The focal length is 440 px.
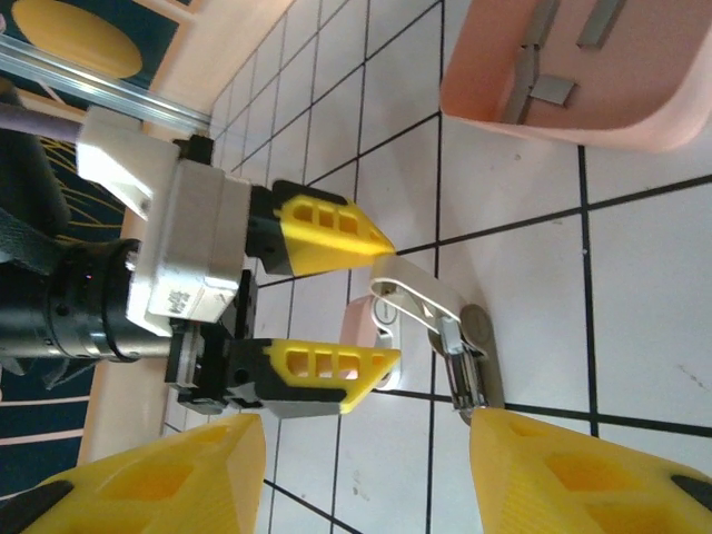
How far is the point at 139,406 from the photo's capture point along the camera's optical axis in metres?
0.784

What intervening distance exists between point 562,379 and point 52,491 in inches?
8.23

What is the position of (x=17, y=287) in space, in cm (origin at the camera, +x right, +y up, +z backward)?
(-14.9, -0.7, -19.1)

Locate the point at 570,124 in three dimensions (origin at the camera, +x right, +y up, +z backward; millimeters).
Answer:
(113, 78, -230)

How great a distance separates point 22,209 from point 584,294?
24.8 centimetres

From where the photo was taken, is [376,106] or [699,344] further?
[376,106]

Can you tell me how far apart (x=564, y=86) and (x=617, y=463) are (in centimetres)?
22.1

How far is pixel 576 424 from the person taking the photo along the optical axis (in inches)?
7.99

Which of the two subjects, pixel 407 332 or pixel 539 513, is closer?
pixel 539 513

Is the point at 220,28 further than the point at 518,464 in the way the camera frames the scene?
Yes

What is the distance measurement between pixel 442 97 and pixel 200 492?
0.241 m

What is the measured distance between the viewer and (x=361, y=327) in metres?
0.294

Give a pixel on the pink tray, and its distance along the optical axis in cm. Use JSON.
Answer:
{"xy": [668, 68], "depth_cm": 19.6}

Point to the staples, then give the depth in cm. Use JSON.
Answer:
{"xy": [553, 89], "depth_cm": 23.7}

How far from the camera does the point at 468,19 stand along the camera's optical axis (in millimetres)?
246

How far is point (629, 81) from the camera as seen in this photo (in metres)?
0.209

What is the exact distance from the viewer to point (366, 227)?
0.224 m

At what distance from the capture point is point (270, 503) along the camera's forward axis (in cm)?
41.2

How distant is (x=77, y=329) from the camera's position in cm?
19.6
